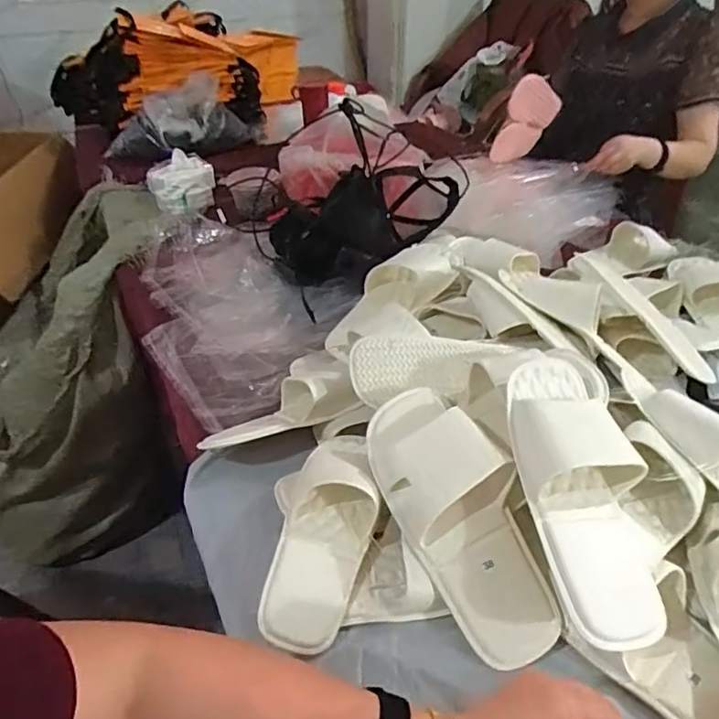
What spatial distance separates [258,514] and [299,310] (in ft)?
1.23

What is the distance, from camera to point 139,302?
1103 millimetres

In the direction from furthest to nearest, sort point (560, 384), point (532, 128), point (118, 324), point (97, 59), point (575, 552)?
point (97, 59) > point (532, 128) > point (118, 324) > point (560, 384) > point (575, 552)

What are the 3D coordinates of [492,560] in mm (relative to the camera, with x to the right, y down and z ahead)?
(125, 189, 524)

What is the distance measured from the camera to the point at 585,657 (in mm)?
501

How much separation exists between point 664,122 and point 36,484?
169.4 cm

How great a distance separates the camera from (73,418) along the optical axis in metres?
1.16

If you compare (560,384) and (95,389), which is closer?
(560,384)

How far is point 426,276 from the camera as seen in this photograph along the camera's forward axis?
33.22 inches

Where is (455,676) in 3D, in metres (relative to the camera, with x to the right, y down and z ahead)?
(0.087, 0.287, 0.505)

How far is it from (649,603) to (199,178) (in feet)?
3.92

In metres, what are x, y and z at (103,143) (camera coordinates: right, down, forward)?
(-0.771, -0.652, 1.680)

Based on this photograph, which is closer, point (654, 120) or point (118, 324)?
point (118, 324)

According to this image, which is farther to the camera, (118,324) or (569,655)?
(118,324)

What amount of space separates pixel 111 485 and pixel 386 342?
0.89 metres

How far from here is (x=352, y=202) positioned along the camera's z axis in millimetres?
1064

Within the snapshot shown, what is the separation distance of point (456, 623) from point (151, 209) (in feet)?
3.51

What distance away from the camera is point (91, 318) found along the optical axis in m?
1.12

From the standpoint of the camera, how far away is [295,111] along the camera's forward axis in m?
1.72

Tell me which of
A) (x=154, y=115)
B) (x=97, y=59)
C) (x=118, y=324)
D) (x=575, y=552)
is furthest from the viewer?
(x=97, y=59)

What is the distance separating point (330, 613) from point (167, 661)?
197 mm

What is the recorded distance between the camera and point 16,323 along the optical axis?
1.33 metres

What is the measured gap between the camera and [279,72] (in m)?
1.96
